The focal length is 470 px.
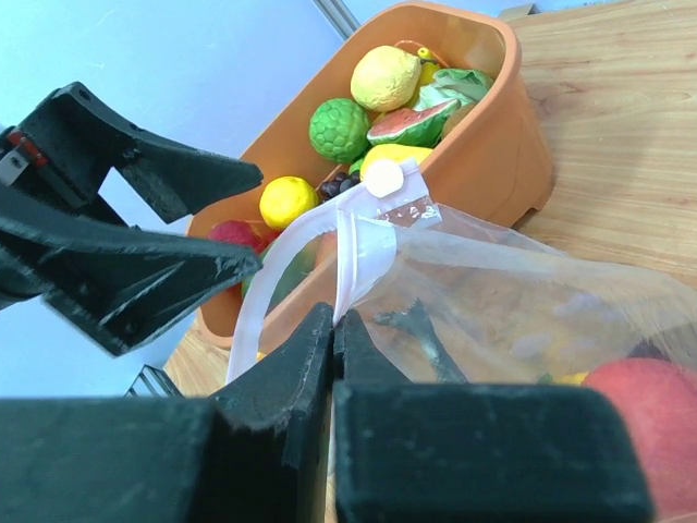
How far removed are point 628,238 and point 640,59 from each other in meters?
0.221

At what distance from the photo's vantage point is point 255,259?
0.233 meters

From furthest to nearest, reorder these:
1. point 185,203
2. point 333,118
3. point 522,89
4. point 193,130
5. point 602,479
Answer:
point 193,130 > point 333,118 > point 522,89 > point 185,203 > point 602,479

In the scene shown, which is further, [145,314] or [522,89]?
[522,89]

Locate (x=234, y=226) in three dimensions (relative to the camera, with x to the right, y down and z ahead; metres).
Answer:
(-0.137, -0.043, 0.566)

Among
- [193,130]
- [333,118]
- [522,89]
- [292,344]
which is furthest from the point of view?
[193,130]

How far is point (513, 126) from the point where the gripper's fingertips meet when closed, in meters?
0.302

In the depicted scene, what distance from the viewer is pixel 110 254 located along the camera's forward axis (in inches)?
8.37

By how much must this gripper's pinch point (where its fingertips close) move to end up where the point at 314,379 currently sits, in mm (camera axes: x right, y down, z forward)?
(-3, 5, -61)

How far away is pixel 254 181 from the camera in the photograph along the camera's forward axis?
309 millimetres

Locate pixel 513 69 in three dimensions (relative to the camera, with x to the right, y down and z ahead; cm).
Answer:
(12.5, -14.6, 35.0)

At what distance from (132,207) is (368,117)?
42.2 centimetres

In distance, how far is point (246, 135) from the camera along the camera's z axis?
83.9cm

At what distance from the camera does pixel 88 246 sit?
0.198 m

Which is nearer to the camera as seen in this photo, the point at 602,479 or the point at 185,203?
the point at 602,479

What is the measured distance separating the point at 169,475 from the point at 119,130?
0.286 m

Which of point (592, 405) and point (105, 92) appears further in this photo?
point (105, 92)

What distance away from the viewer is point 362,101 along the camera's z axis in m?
0.539

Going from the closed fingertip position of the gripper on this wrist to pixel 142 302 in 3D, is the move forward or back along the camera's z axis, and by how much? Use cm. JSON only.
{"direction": "forward", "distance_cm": 8.1}

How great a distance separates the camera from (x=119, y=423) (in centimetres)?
3.3

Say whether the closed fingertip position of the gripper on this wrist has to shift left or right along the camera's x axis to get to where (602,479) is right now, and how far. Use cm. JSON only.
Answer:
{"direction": "right", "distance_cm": 2.0}

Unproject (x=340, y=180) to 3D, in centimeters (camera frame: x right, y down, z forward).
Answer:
(-1.0, -9.6, 55.6)

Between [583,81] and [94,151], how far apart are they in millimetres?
504

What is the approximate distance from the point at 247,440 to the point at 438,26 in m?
0.523

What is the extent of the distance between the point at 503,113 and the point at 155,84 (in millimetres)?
580

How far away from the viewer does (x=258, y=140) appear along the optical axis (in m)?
0.573

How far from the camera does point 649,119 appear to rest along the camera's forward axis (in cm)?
44.6
